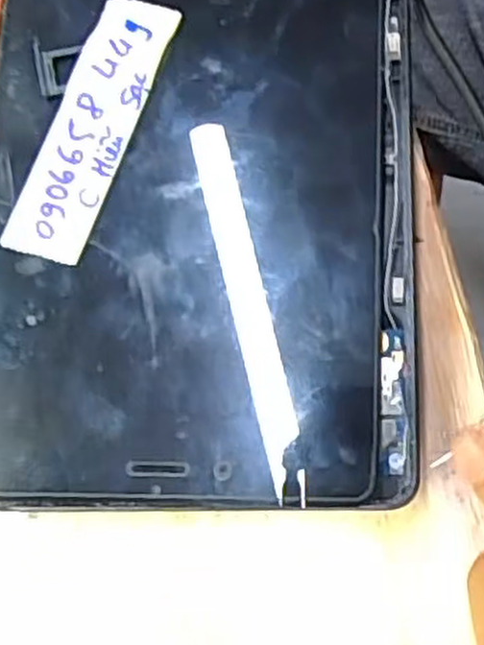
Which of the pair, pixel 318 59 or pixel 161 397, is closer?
pixel 161 397

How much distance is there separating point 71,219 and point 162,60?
58mm

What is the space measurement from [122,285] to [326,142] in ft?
0.245

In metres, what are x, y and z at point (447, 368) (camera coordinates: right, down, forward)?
(0.063, 0.014, 0.224)

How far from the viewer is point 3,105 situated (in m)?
0.249

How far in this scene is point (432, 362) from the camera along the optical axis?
22.4cm

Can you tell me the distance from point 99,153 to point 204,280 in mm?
52

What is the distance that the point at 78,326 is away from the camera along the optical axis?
0.226 meters

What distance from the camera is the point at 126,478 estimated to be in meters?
0.213

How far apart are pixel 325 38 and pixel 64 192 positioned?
0.305 ft

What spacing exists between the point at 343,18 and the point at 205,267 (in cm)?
9.2

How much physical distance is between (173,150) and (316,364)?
80 mm

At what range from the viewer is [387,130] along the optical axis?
23.6cm

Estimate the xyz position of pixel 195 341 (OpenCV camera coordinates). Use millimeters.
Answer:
(-12, 6, 220)

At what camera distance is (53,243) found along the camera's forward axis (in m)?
0.234

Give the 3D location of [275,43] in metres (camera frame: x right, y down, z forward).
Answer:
(0.012, -0.087, 0.242)

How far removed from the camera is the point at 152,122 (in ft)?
0.792

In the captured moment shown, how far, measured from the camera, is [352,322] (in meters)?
0.215

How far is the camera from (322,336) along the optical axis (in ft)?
0.708
